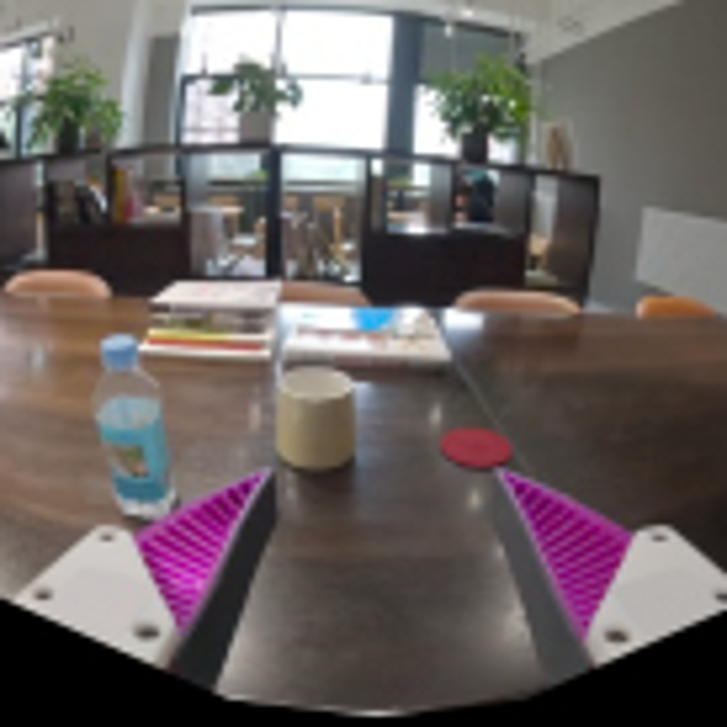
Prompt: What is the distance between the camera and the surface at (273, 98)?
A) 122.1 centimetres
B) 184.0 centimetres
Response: B

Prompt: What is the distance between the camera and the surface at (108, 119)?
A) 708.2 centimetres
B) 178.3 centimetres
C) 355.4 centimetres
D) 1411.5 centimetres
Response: B

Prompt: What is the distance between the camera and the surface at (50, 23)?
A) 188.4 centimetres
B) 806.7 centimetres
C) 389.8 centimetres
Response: C

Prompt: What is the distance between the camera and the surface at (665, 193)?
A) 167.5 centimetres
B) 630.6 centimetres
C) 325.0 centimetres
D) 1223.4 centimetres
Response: C

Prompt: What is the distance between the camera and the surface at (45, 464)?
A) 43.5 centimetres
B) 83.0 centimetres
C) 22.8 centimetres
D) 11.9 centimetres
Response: A

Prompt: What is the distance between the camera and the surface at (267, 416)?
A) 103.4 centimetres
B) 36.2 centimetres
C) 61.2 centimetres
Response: C

